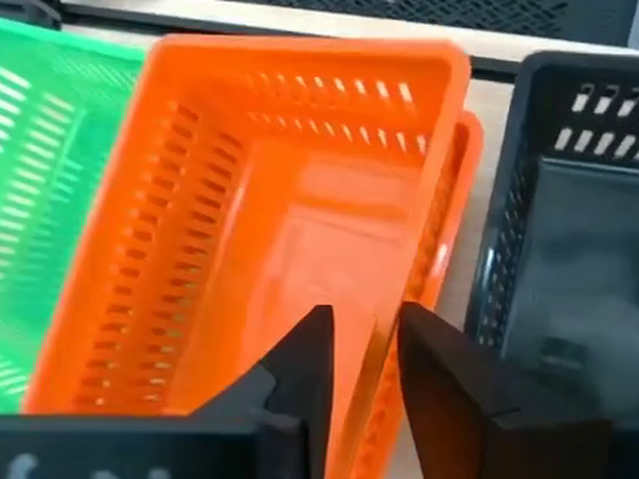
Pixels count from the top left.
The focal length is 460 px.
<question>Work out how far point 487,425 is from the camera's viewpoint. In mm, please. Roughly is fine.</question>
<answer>62 millimeters</answer>
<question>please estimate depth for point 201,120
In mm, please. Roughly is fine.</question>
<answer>176 millimeters</answer>
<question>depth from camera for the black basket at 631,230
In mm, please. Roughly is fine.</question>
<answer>179 millimeters</answer>
